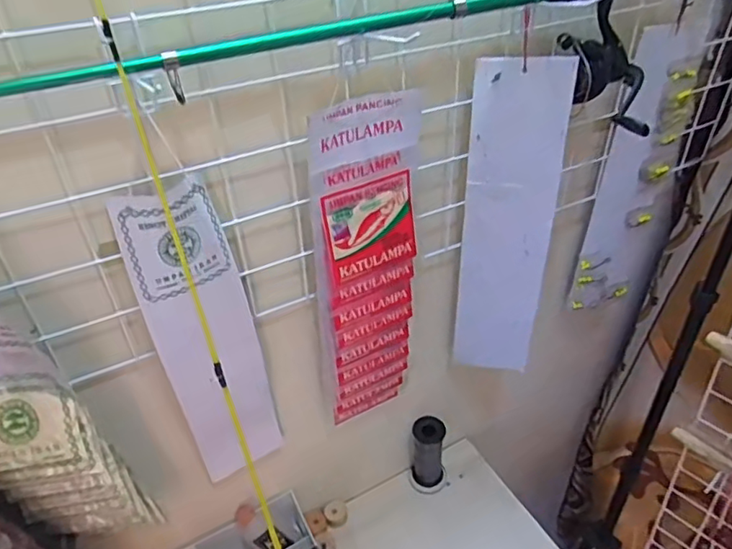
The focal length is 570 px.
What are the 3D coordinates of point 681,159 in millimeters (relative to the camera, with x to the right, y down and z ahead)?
(447, -163, 793)

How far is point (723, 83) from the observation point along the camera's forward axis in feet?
2.427

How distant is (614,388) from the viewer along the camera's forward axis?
1026 mm

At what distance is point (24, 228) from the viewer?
1.450 ft

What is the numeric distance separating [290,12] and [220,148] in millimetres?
122

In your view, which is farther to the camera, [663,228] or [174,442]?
[663,228]

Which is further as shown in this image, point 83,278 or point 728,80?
point 728,80

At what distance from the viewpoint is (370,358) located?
68.4 cm

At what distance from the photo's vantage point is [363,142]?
1.733 ft

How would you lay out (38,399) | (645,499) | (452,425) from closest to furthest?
(38,399) → (452,425) → (645,499)

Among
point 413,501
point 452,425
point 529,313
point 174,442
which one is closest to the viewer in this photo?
point 174,442

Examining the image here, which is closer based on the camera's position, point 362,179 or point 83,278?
point 83,278

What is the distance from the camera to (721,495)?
84.3 cm

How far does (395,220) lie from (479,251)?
13.8cm

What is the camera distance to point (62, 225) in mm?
457

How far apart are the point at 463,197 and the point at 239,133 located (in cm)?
26.2

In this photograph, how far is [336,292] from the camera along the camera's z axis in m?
0.587

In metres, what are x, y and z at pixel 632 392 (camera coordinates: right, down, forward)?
(0.480, 0.211, 1.008)

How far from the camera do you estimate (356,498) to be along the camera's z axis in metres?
0.870

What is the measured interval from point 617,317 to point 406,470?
426 millimetres

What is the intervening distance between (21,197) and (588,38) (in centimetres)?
53.9

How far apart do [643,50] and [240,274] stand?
0.499 meters

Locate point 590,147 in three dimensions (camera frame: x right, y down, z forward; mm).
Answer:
(287, -162, 718)
